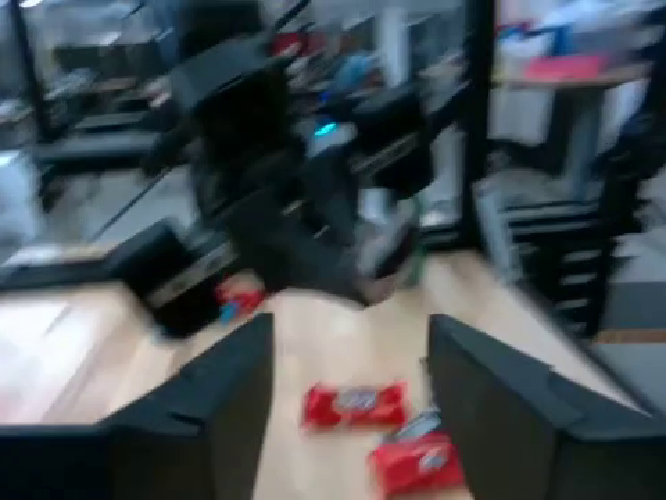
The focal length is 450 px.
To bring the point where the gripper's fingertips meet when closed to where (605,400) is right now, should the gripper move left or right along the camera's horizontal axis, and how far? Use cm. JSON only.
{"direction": "right", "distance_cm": 3.5}

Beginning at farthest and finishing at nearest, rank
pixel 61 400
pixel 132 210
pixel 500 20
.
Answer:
pixel 132 210 > pixel 500 20 > pixel 61 400

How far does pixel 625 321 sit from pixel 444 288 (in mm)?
1946

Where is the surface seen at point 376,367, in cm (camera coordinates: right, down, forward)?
(4.3, 11.6, 44.6)

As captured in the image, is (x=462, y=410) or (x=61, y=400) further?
(x=61, y=400)

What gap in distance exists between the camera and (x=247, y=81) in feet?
0.697

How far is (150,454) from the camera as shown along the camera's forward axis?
0.041 meters

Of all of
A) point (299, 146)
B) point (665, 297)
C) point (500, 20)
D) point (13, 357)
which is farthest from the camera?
point (665, 297)

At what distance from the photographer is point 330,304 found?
56.2 centimetres

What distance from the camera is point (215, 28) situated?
252mm

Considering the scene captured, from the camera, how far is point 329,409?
37.4cm

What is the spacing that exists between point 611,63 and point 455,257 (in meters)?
2.112

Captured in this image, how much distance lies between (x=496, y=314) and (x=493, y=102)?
0.961 ft

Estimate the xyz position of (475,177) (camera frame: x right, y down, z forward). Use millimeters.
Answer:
(204, -105, 659)

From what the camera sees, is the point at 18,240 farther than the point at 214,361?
Yes

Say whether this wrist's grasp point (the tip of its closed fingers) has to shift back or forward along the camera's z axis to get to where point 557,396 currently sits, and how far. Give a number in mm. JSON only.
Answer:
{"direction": "back", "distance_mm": 42}

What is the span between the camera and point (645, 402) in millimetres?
382

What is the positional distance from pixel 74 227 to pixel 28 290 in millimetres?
3423

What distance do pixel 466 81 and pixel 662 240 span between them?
296.2 centimetres

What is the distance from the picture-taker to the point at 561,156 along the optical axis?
299.9cm

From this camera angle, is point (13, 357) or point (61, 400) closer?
point (61, 400)

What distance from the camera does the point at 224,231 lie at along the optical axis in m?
0.214

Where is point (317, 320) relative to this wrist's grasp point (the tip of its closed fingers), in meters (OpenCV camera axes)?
(-0.024, 0.063, 0.422)

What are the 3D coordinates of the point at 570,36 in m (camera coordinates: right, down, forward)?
(1.191, -1.069, 2.306)

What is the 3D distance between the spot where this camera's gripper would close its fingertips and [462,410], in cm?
3.2

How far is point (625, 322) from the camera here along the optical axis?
6.866 ft

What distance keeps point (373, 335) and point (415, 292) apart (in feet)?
0.364
